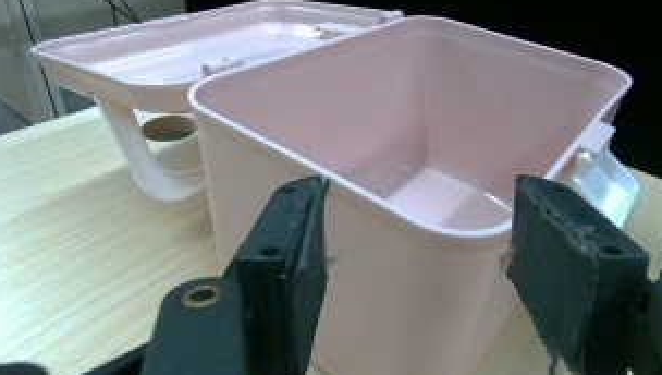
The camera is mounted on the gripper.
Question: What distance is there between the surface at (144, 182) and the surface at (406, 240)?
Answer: approx 19.7cm

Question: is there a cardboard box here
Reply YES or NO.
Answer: NO

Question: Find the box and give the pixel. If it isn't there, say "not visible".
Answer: (410, 114)

